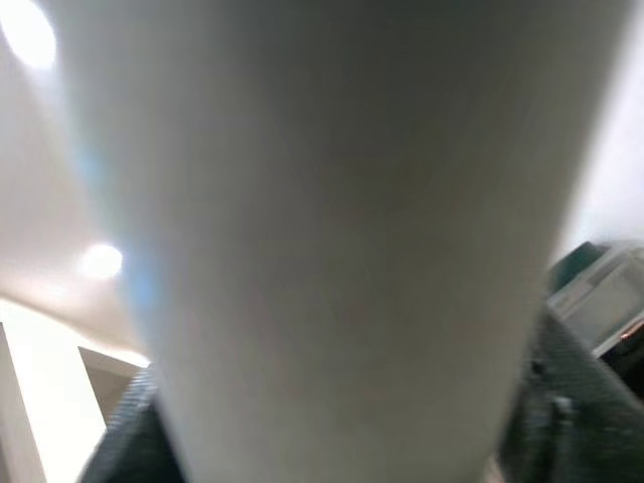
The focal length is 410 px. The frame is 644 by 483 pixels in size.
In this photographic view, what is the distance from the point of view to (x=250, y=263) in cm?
5.6

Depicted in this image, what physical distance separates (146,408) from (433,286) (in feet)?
0.178

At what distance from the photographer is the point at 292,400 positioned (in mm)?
66

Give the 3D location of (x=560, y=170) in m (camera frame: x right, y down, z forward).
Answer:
(0.035, -0.010, 0.059)

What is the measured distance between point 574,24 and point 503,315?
1.62 inches

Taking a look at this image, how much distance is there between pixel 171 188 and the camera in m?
0.054

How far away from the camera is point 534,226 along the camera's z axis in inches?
2.39

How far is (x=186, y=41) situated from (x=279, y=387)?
5.1 centimetres

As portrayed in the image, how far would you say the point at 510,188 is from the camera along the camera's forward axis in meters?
0.055

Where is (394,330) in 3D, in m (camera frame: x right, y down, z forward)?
(0.011, 0.014, 0.060)

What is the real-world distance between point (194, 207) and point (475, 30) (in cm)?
4.0

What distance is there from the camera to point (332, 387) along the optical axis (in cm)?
6.4

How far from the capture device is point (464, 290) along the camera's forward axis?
0.059m

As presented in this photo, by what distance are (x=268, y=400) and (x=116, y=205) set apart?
0.128 feet

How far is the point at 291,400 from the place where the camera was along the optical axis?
6.6cm

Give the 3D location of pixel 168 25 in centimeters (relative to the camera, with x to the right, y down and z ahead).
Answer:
(-1.8, -2.4, 4.7)

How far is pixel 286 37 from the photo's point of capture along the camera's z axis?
46 millimetres
